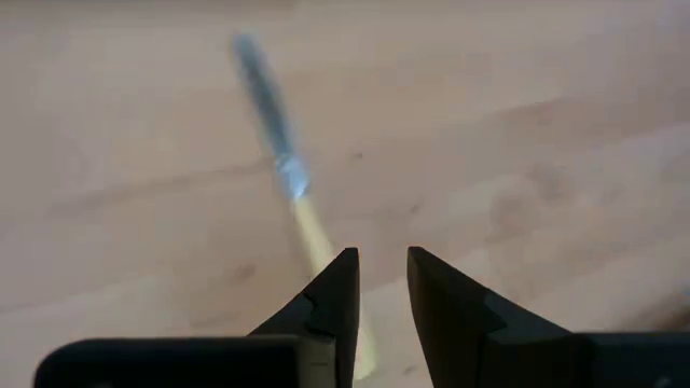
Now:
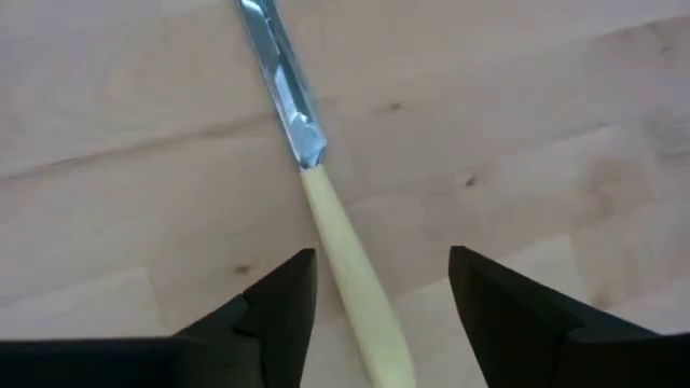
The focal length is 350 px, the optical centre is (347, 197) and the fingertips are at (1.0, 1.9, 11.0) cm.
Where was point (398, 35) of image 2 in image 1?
[359, 108]
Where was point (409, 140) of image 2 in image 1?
[367, 179]
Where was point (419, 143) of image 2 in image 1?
[375, 182]
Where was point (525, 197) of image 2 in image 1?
[453, 221]
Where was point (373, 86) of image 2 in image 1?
[342, 142]
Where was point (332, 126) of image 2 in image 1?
[312, 168]
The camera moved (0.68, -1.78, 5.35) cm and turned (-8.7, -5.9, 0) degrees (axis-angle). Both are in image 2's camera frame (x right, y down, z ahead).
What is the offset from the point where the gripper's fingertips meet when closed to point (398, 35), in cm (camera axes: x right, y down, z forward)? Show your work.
Same point in image 1: (359, 108)
Lens distortion: small, but the shift is too small to rely on once the turn is undone
Estimated depth ≈ 14.9 cm
Right of the camera = (x − centre x) × depth / focal length = (398 − 347) × 14.9 / 350 = 2.2 cm
Down from the camera = (y − centre y) × depth / focal length = (35 − 197) × 14.9 / 350 = -6.9 cm
From the fingertips = (right, down, depth) − fingertips = (2.2, -6.9, 14.9) − (1.0, 1.9, 11.0) = (1.2, -8.8, 3.9) cm
Between the fingers? no
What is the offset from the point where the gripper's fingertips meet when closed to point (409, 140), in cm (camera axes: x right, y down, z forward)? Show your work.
Same point in image 1: (367, 179)
Lens distortion: small
With the camera's turn undone = (367, 179) rotated by (8.7, 5.9, 0) degrees = (404, 124)
Parallax in y = 124 − 140 = -16 px
Pixels from centre = 124 − 197 = -73 px
Depth = (focal length × move down − pixels from centre × move ahead) / parallax = (350 × (-1.78) − (-73) × 5.35) / (-16) = (-623 − (-390.55)) / (-16) = -232.45 / (-16) = 14.5 cm
Right of the camera = (x − centre x) × depth / focal length = (409 − 347) × 14.5 / 350 = 2.6 cm
Down from the camera = (y − centre y) × depth / focal length = (140 − 197) × 14.5 / 350 = -2.4 cm
From the fingertips = (right, down, depth) − fingertips = (2.6, -2.4, 14.5) − (1.0, 1.9, 11.0) = (1.6, -4.3, 3.5) cm
Between the fingers? no
